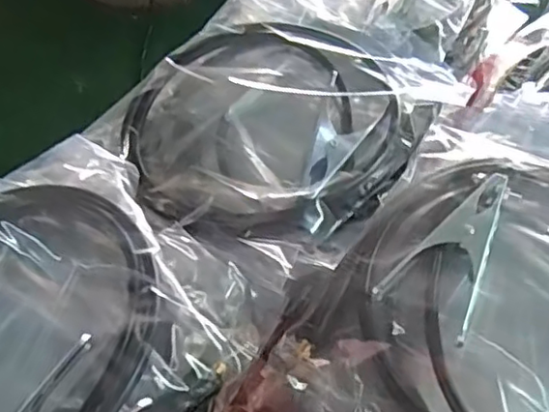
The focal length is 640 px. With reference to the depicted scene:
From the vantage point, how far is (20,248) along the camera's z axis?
18.00 inches

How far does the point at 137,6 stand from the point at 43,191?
58.39 inches

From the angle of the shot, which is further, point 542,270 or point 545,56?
point 545,56

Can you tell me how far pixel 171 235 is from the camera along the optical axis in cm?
47.5

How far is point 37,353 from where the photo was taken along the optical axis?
42.5 cm

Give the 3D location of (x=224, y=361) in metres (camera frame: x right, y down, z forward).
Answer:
(-0.032, 0.101, 0.424)

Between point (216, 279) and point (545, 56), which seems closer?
point (216, 279)

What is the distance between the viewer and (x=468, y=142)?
0.508 meters

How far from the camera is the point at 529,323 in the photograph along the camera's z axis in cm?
45.4

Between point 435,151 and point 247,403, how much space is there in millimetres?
241

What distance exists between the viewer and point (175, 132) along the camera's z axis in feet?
1.771

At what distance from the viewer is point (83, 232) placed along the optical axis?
1.593 ft

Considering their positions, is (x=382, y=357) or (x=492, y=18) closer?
(x=382, y=357)

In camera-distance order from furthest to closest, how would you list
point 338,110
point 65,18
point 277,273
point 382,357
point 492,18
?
point 65,18
point 492,18
point 338,110
point 277,273
point 382,357

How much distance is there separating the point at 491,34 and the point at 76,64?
1388mm

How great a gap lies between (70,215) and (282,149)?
0.593ft

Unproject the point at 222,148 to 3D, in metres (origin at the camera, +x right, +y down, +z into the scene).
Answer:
(-0.043, -0.048, 0.530)

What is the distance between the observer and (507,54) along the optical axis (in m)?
0.688

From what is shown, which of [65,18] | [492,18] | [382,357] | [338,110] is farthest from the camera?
[65,18]

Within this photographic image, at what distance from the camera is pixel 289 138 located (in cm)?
56.1

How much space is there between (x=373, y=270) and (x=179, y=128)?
212 millimetres

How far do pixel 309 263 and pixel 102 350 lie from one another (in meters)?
0.149

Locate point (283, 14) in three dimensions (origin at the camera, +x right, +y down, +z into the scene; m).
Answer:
(0.009, -0.185, 0.611)
